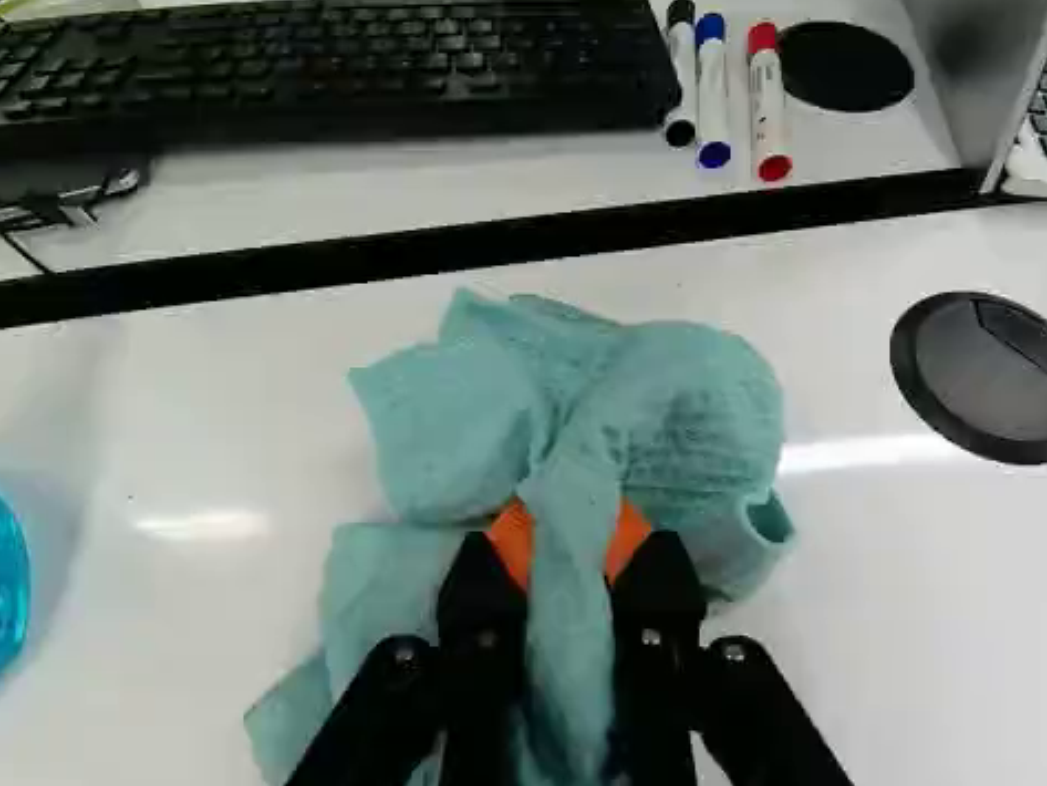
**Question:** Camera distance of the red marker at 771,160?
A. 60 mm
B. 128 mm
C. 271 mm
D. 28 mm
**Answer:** C

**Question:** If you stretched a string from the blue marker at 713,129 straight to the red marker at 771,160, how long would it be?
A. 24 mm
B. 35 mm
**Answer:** B

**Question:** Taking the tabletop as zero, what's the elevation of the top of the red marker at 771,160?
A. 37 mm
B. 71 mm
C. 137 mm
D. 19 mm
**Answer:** D

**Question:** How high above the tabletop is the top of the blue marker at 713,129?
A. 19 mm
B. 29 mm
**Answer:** A

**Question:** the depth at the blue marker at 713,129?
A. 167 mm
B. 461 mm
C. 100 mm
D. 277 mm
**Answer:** D

